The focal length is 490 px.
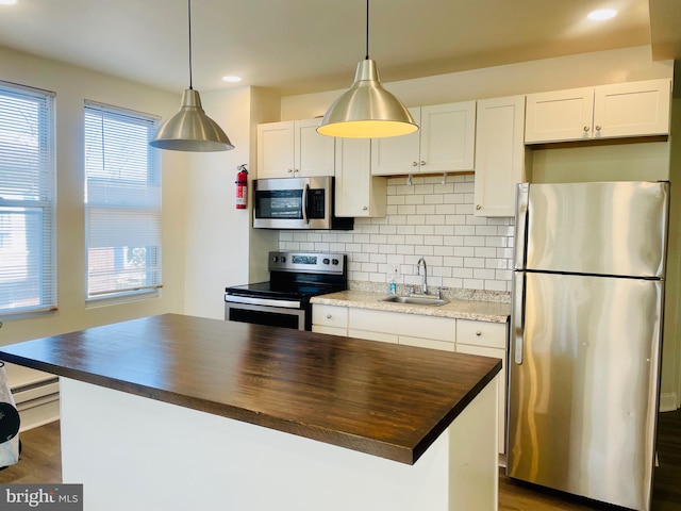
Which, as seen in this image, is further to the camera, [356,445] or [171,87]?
[171,87]

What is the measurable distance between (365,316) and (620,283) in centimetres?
155

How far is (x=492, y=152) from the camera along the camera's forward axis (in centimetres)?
316

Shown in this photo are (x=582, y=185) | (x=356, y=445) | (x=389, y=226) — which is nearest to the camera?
(x=356, y=445)

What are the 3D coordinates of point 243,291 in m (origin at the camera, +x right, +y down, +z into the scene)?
(-0.74, 0.27, 3.74)

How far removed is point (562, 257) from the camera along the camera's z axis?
257 cm

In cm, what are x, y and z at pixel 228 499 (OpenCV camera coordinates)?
(-41, 89, 179)

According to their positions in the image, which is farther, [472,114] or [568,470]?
[472,114]

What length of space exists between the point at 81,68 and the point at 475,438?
143 inches

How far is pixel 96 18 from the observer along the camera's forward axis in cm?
271

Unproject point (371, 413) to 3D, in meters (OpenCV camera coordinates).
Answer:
(0.09, 0.44, 1.36)

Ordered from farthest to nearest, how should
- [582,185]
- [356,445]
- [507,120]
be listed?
[507,120] > [582,185] > [356,445]

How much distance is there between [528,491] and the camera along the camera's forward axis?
2748mm

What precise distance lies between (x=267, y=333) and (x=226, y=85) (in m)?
2.44

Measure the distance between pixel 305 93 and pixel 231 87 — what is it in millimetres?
621

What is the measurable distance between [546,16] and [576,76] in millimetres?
779

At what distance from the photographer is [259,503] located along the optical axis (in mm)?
1744

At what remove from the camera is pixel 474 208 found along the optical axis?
344 centimetres

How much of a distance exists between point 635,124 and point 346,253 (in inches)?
86.5

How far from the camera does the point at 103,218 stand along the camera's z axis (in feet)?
12.4

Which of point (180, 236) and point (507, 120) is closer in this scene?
point (507, 120)

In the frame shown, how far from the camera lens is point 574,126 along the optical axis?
115 inches

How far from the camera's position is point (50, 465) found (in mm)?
2912
